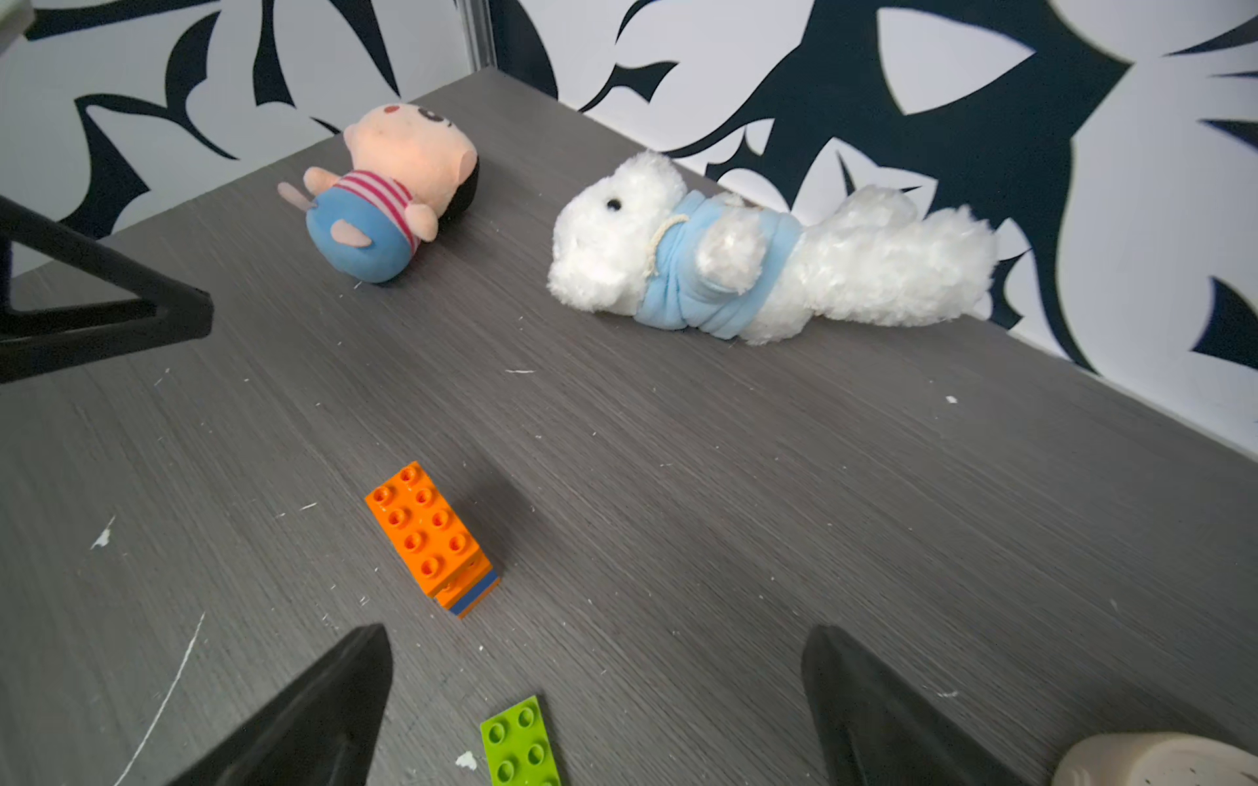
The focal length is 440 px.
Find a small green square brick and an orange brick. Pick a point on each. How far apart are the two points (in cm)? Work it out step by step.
Small green square brick: at (513, 732), depth ≈ 23.1 cm
Orange brick: at (426, 530), depth ≈ 22.8 cm
Difference in the image plane ≈ 10.9 cm
Depth difference = 23.1 - 22.8 = 0.3 cm
Distance = sqrt(difference in the image plane^2 + depth difference^2) = sqrt(10.9^2 + 0.3^2) = 10.9 cm
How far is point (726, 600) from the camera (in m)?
0.27
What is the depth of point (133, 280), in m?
0.16
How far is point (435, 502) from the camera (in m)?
0.24
